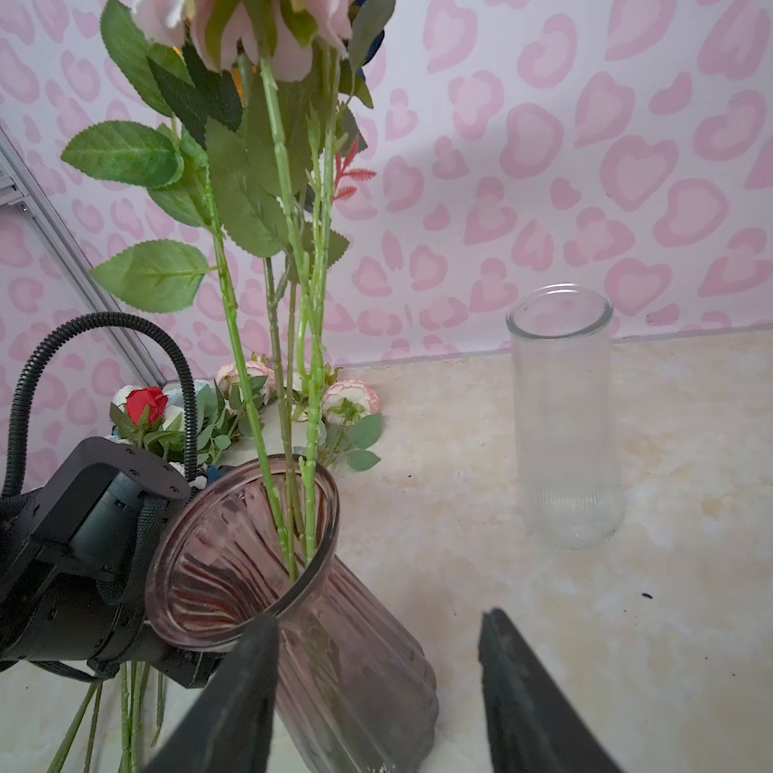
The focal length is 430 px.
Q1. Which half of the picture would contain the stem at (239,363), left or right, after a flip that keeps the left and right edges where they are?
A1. left

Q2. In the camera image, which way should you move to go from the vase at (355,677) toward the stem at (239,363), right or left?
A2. left

